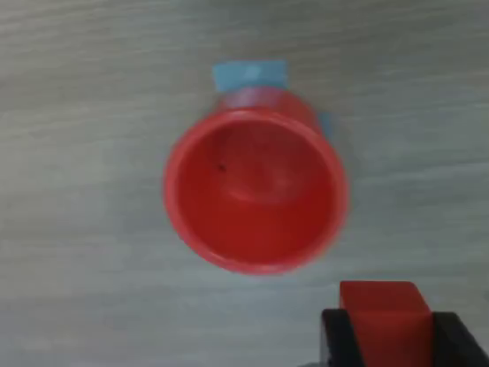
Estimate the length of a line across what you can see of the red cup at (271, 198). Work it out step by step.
Actual size ≈ 9.2 cm
Edge pixels: (196, 124), (323, 249)
Size in pixels = √((323 - 196)² + (249 - 124)²) = 178 px
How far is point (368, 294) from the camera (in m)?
0.17
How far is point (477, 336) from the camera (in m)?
0.40
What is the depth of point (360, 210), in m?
0.36
